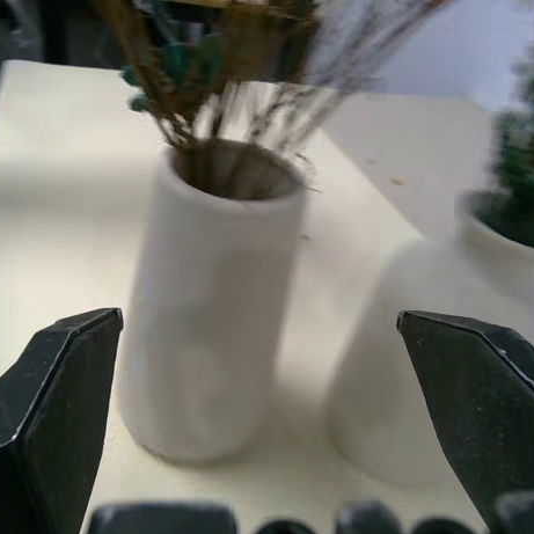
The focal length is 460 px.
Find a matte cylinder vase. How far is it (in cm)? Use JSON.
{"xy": [204, 317], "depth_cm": 17.6}
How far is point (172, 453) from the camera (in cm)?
21.5
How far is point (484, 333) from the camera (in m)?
0.077
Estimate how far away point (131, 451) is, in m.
0.217
